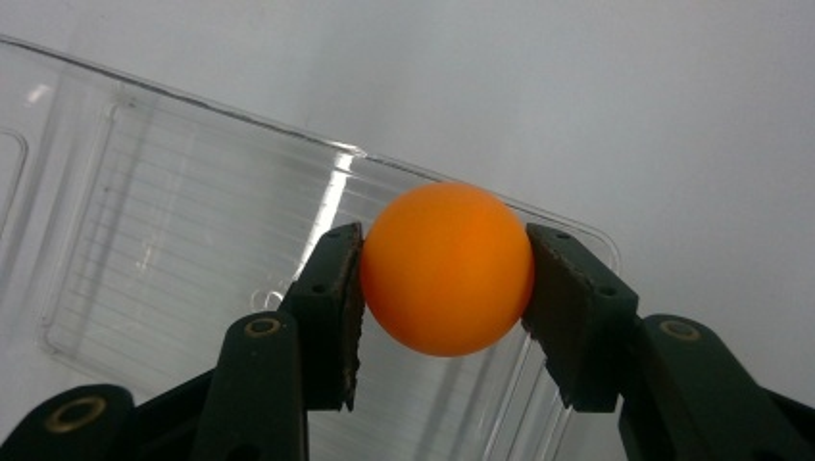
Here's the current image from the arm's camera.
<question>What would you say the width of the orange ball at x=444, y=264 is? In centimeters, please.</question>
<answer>3.4 centimeters</answer>
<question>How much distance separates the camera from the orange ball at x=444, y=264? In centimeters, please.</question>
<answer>7.5 centimeters</answer>
